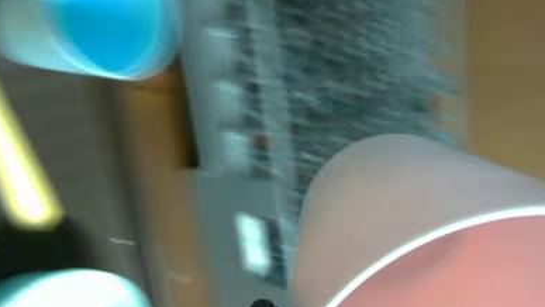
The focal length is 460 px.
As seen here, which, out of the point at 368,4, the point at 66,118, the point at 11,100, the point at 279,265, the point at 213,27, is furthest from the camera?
the point at 368,4

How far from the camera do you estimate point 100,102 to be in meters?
0.33

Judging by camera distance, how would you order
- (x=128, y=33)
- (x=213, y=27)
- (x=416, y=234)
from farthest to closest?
1. (x=213, y=27)
2. (x=128, y=33)
3. (x=416, y=234)

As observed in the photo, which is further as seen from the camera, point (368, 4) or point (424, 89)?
point (424, 89)

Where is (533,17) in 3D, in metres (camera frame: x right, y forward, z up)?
(0.435, 0.755, 0.227)

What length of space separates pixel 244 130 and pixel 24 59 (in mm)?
154

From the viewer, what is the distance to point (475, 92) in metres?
0.84

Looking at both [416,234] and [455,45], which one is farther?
[455,45]

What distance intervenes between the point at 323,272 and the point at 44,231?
0.27 meters

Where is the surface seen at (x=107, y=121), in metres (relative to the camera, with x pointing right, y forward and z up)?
(-0.120, 0.336, 0.023)

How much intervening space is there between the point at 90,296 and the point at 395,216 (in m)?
0.28

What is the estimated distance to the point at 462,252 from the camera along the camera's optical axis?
0.14 meters

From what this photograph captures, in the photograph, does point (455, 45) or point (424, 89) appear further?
point (455, 45)

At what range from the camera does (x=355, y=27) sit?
612mm

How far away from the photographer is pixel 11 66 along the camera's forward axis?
28.1 centimetres

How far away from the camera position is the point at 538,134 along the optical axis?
0.80m

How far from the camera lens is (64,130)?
310 mm

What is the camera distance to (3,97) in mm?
277

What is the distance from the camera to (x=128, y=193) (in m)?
0.35

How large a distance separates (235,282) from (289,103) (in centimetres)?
20.3

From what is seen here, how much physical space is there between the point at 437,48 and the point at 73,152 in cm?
62.6

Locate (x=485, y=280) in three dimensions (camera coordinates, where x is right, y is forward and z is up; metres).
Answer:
(0.065, 0.137, -0.039)

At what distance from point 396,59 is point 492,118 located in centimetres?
26.3
